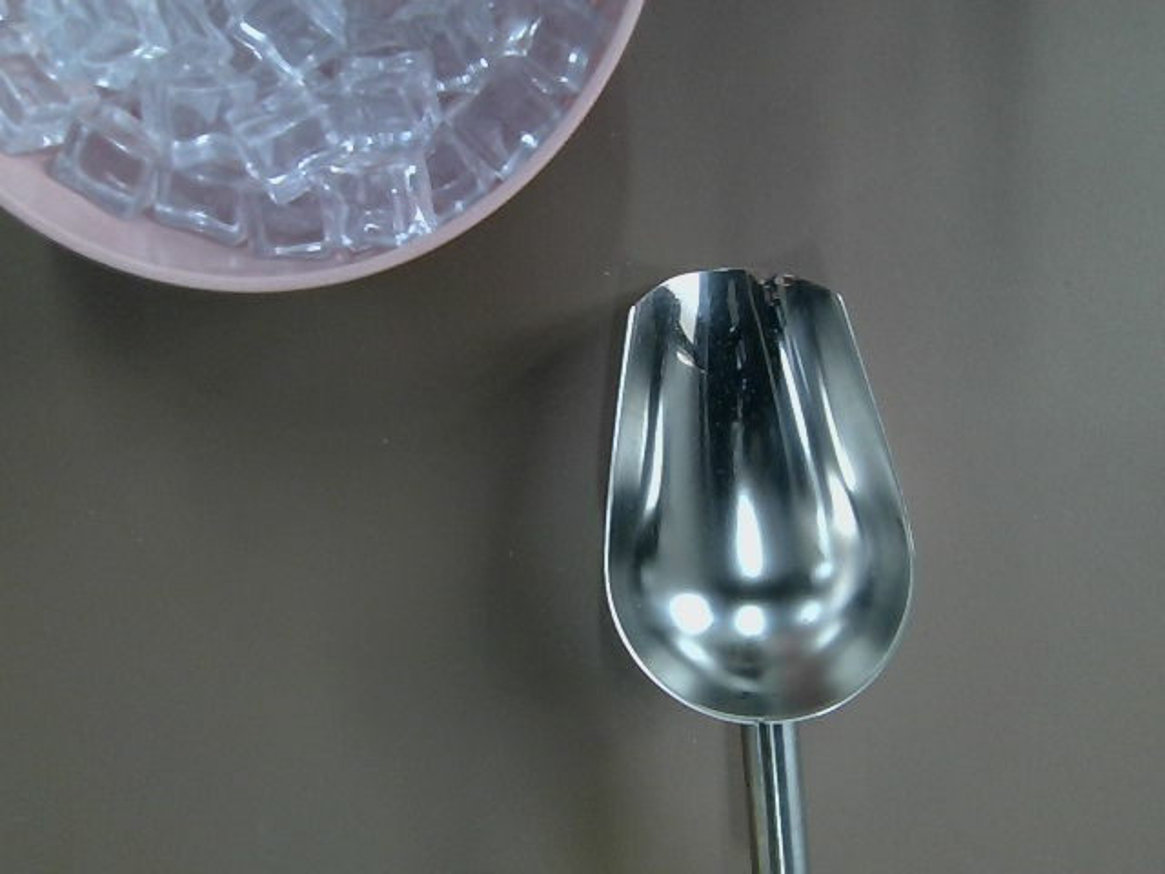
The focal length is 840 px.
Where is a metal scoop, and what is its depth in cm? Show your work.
Location: (758, 528)
Opposite edges: (607, 571), (911, 571)
Size in the image = 911 - 607 = 304 px
Real size ≈ 9.7 cm
Depth = focal length × real size / size in the image = 840 × 9.7 / 304 = 26.8 cm
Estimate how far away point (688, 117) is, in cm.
28.9
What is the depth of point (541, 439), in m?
0.30
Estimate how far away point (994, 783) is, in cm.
31.6
